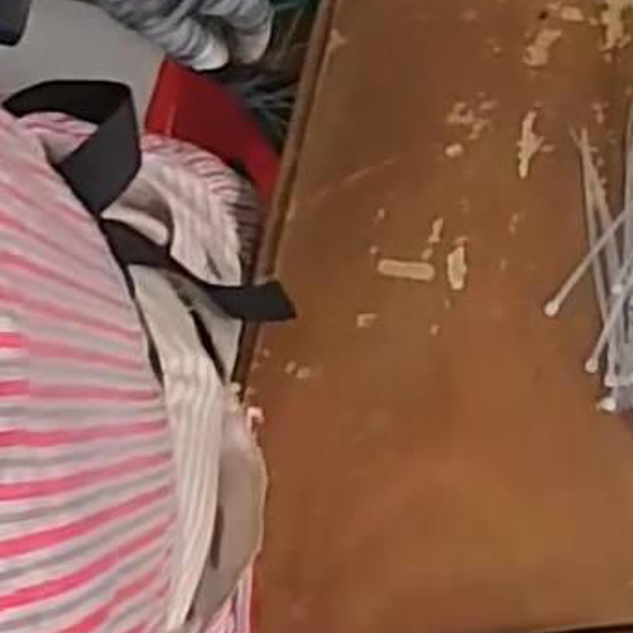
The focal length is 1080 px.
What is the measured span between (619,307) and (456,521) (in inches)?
6.11

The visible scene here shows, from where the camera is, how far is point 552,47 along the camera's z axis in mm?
666

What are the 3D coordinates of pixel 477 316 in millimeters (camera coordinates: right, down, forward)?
(95, 0, 632)

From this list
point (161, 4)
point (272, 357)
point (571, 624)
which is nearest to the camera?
point (161, 4)

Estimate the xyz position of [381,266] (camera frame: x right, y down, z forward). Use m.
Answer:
(0.039, -0.030, 0.646)

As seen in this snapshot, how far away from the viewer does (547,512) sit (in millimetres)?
600

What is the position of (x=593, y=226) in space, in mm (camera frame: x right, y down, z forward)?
(167, -54, 634)

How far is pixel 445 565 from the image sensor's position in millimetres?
598

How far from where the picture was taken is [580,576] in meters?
0.59

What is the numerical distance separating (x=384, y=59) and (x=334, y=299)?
0.16 m

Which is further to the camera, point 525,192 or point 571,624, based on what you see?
point 525,192

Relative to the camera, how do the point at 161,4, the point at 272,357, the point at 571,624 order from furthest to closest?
the point at 272,357, the point at 571,624, the point at 161,4

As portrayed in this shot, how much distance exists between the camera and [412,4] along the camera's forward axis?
2.243ft

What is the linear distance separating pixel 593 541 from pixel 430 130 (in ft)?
0.86

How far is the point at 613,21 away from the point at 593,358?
22.5 centimetres

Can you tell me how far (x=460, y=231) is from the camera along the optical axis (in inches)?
25.38

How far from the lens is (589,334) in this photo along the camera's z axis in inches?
24.39

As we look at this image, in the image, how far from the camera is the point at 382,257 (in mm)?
647

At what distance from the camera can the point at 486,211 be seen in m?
0.65

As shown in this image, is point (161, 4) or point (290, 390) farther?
point (290, 390)

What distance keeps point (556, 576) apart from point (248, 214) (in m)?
0.29

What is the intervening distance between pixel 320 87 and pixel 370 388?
0.639 feet
